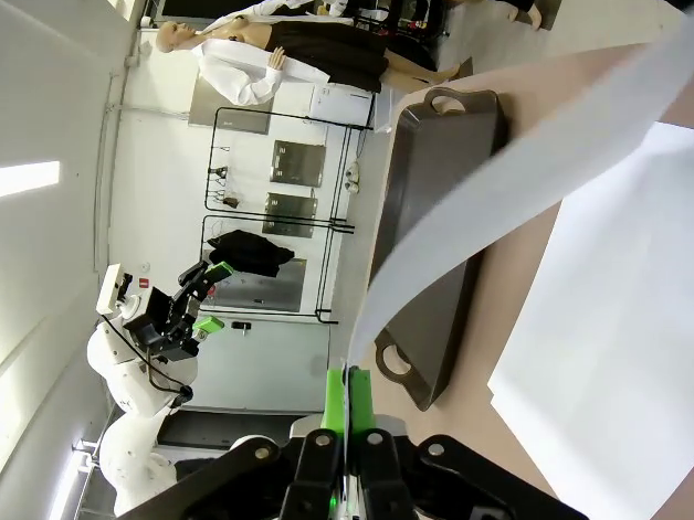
the spot at (x=209, y=236) distance to camera	4.15 metres.
depth of the spot at (x=297, y=401)	4.91 metres.
distance camera to the spot at (x=207, y=220)	4.09 metres.
the spot at (x=56, y=23) depth value	1.99 metres.
